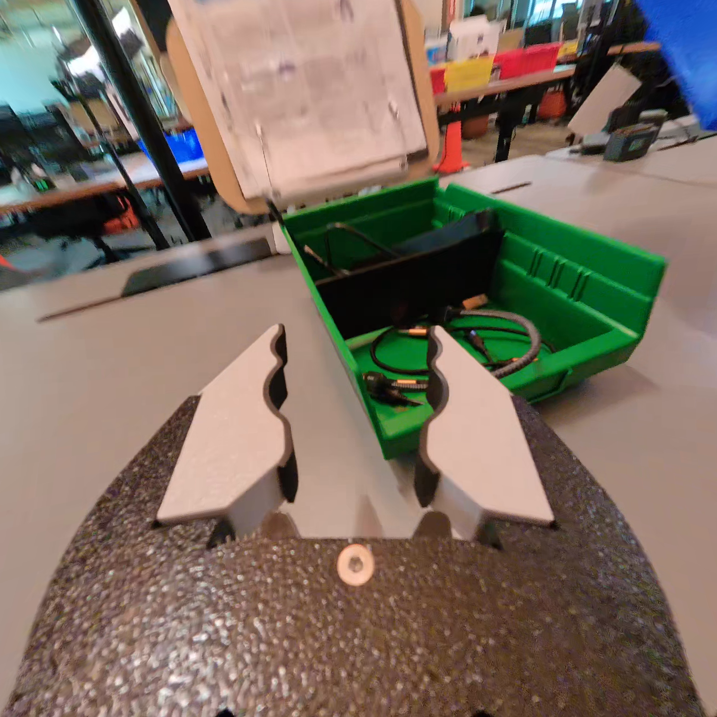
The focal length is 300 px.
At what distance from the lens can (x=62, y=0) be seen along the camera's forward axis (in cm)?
388.5

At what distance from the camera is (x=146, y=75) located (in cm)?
445.3

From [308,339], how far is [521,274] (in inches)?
9.05

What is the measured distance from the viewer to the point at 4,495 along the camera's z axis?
0.249 m

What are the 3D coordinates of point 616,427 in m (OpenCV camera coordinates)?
(0.190, 0.051, 0.222)

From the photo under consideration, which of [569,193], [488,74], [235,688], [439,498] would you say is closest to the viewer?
[235,688]

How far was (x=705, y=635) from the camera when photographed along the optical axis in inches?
5.60

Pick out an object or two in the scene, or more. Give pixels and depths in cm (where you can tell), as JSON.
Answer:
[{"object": "black divider", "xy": [411, 283], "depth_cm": 29.7}, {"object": "green bin", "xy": [574, 310], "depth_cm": 24.8}, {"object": "usb cables", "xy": [478, 344]}]

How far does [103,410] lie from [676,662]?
0.403 m

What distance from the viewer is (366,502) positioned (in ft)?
0.679

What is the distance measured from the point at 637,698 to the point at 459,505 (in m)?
0.033

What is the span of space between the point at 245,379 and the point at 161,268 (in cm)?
58.4

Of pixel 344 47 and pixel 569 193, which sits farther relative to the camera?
pixel 569 193

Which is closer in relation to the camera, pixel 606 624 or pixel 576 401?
pixel 606 624

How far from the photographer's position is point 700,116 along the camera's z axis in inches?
10.82

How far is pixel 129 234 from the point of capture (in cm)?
303.1

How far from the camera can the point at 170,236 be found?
2.732m

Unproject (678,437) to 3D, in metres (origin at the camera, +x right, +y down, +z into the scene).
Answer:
(0.224, 0.056, 0.210)
